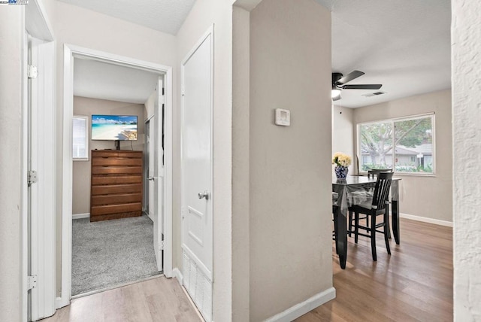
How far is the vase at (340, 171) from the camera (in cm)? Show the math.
Endpoints: (334, 170), (348, 170)
Actual span ≈ 18.6 cm
Span in the image = 348 - 334 = 14 px
Focal length ≈ 240 px
Depth = focal length · actual span / span in the image = 240 · 18.6 / 14 = 318.9 cm
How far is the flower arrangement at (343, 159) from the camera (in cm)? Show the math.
Endpoints: (332, 159), (351, 159)
Actual span ≈ 25.3 cm
Span in the image = 351 - 332 = 19 px
Depth = focal length · actual span / span in the image = 240 · 25.3 / 19 = 319.6 cm
